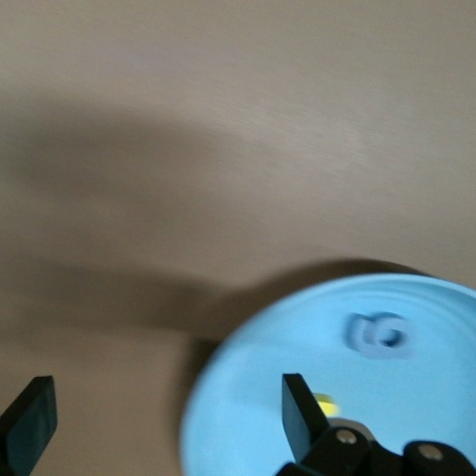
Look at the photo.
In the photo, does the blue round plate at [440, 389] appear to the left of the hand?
no

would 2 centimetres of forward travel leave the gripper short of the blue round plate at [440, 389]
yes

